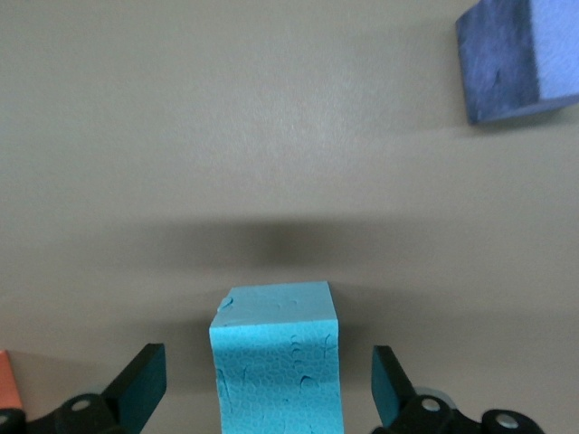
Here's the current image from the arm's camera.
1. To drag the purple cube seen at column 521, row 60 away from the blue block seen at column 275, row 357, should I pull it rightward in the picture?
yes
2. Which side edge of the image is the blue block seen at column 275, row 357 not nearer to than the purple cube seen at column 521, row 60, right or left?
right
